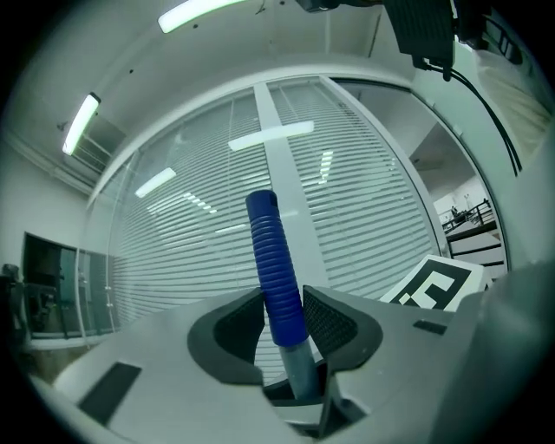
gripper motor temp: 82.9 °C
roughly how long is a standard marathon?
A standard marathon is about 42.2 kilometres long.
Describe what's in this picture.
A fisheye wrist view of a gripper holding a ribbed blue cylindrical object upright in a room with glass panels, white blinds and ceiling lights.
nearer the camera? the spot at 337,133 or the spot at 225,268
spot at 225,268
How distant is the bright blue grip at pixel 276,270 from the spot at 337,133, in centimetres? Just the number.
59.4
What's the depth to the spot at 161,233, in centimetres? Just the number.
44.6
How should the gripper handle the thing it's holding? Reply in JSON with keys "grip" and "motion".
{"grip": "keep firm, even pressure from both jaws so it doesn't slip or tilt", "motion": "move slowly and keep the free end clear of obstacles"}
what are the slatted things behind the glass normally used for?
Blocking light and giving privacy
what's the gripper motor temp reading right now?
The gripper motor temperature is 82.9 °C.
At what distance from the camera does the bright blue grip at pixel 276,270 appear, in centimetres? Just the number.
10.8
